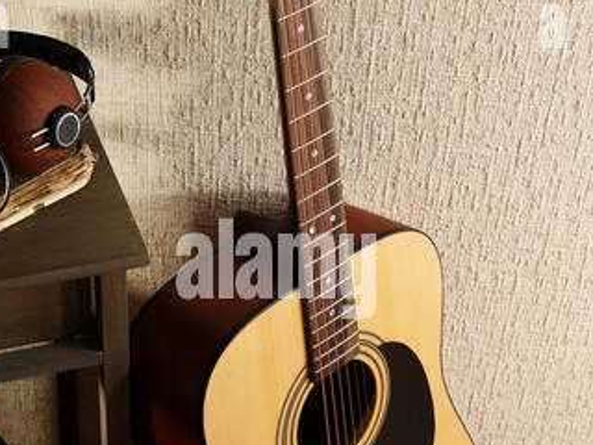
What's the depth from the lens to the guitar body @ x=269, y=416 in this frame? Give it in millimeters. approx. 1439 mm
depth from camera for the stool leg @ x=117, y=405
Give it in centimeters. approx. 141.4 cm
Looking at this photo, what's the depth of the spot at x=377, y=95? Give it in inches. approx. 60.7 in
